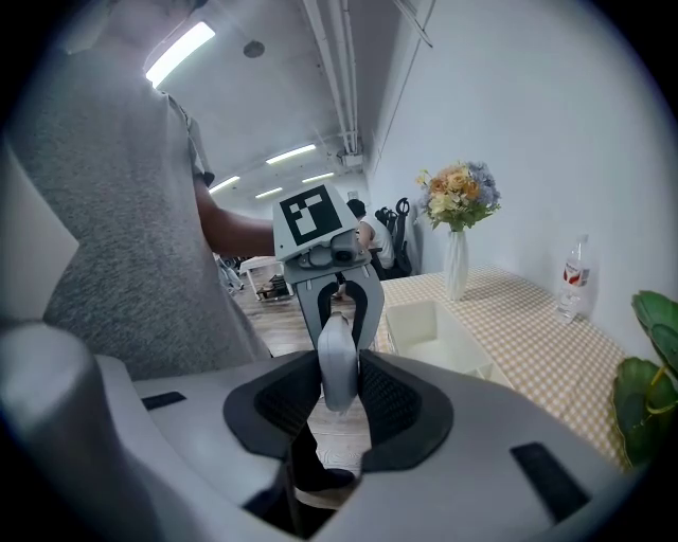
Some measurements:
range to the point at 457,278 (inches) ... 16.0
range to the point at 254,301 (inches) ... 111.3
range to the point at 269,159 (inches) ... 133.2
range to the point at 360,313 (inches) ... 7.0
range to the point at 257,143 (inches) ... 114.9
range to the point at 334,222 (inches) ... 6.3
